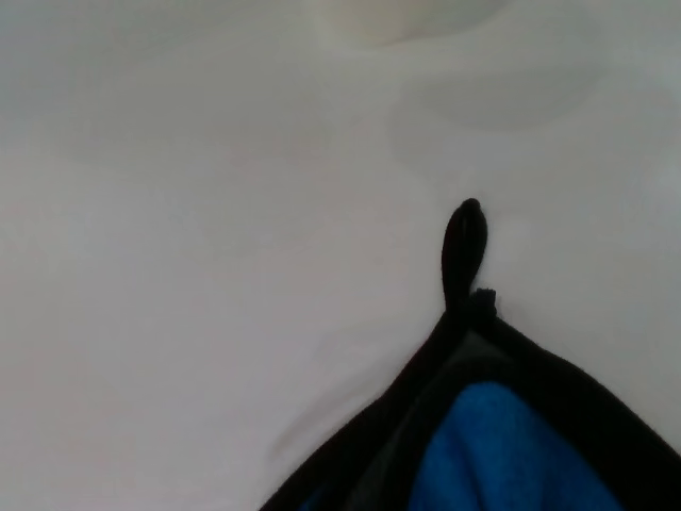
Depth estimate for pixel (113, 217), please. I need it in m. about 0.230 metres
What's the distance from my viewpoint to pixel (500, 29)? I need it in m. about 0.235 metres
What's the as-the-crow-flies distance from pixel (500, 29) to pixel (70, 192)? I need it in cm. about 16.6 centimetres
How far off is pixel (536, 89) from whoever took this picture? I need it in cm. about 22.4 centimetres
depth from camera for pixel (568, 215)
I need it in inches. about 8.1 inches
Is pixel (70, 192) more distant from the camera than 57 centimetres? nope
